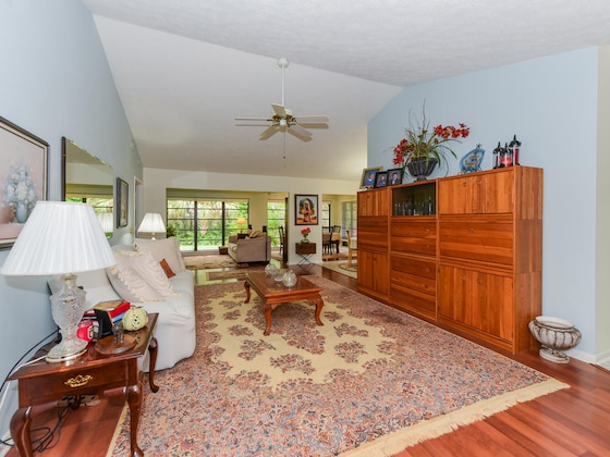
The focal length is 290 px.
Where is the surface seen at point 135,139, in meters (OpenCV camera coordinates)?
(-3.26, -1.71, 5.60)

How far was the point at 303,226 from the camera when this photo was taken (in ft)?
27.1

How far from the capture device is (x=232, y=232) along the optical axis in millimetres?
11723

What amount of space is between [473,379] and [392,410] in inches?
31.8

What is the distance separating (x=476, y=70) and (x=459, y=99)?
35 centimetres

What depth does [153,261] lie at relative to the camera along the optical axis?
270 centimetres

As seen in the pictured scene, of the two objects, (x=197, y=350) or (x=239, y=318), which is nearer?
(x=197, y=350)

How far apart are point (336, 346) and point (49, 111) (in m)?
2.99

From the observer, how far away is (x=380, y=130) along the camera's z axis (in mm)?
4928

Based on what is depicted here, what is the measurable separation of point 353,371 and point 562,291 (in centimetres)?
210

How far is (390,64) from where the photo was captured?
3.38m

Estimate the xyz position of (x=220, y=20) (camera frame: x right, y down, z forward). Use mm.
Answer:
(-777, -1923, 2677)

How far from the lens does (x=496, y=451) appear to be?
154 cm

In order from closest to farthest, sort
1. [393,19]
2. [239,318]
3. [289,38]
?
[393,19] < [289,38] < [239,318]

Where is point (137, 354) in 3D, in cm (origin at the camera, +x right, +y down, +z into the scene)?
(-84, 63, 147)

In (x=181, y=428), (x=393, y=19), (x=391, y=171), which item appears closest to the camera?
(x=181, y=428)

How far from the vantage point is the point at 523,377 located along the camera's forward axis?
2.24 metres

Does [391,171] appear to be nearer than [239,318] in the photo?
No

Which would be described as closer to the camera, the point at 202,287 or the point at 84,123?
the point at 84,123

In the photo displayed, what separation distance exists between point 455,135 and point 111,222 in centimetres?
451

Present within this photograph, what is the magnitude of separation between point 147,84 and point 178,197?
7219 millimetres

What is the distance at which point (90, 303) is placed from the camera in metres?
2.16

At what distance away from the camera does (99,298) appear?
87.1 inches
